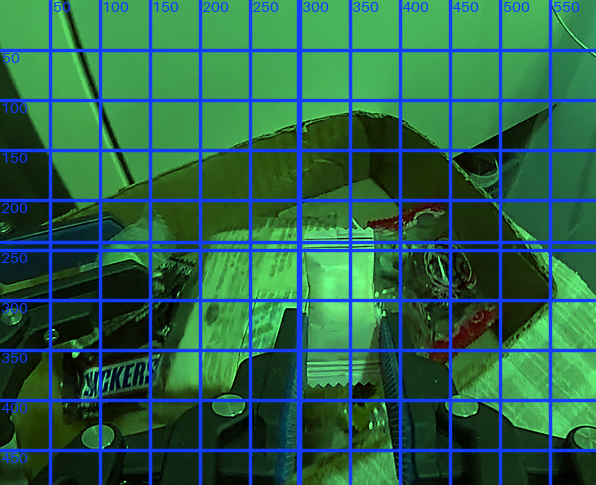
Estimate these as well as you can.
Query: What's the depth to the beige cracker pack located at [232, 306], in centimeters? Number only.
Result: 20.0
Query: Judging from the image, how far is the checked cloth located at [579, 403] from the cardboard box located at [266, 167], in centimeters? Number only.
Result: 24.0
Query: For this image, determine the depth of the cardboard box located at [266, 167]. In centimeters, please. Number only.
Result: 26.4
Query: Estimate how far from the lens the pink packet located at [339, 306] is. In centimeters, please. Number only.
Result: 13.3
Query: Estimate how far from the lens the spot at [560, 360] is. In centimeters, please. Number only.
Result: 21.7
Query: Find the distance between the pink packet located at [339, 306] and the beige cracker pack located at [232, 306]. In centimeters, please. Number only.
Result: 8.1
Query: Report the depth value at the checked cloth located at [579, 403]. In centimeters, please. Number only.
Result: 19.9
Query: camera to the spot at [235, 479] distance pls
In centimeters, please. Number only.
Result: 6.8
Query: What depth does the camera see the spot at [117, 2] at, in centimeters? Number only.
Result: 19.0
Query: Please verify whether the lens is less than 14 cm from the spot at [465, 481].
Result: Yes.
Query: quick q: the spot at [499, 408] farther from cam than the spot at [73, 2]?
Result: Yes.
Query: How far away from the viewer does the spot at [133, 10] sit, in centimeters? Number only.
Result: 19.9
